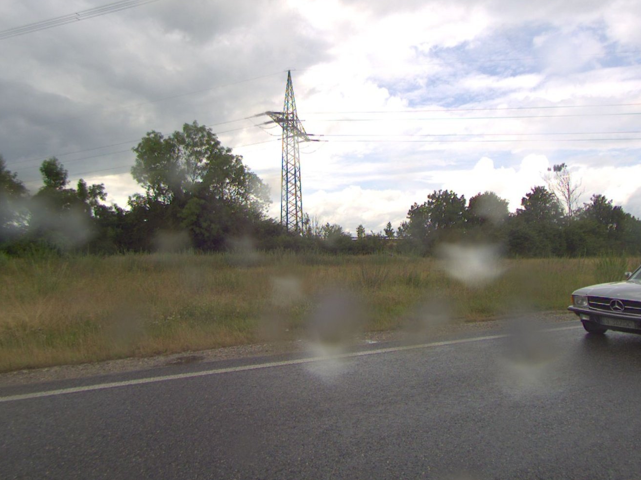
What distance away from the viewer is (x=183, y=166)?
43589 millimetres

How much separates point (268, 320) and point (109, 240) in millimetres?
40928

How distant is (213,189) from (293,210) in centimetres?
2254

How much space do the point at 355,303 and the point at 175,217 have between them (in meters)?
35.7

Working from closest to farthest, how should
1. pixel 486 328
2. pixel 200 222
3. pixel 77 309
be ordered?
1. pixel 486 328
2. pixel 77 309
3. pixel 200 222

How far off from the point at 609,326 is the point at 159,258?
24.3 metres

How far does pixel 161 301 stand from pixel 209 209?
1326 inches

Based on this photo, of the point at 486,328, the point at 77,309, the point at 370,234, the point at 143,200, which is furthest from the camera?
the point at 370,234

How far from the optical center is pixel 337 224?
63530mm

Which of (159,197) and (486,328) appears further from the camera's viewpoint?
(159,197)

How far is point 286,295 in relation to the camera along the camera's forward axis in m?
11.0

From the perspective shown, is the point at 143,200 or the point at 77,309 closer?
the point at 77,309

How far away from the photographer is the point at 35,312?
819 cm

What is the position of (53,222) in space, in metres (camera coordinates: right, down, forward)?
(-22.03, -1.41, 38.51)

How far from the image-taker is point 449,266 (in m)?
18.3

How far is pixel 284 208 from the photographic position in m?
65.7

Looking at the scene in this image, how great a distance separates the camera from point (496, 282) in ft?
50.4

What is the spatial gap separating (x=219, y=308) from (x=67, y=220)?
3644 cm

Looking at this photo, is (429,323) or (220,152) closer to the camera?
(429,323)

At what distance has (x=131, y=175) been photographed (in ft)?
147

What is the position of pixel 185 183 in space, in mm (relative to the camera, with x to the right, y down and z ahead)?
(-11606, -4725, 40912)

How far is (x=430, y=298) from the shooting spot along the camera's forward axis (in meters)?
12.1

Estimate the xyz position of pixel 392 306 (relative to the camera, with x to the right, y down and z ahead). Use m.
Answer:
(1.60, 1.43, 10.94)
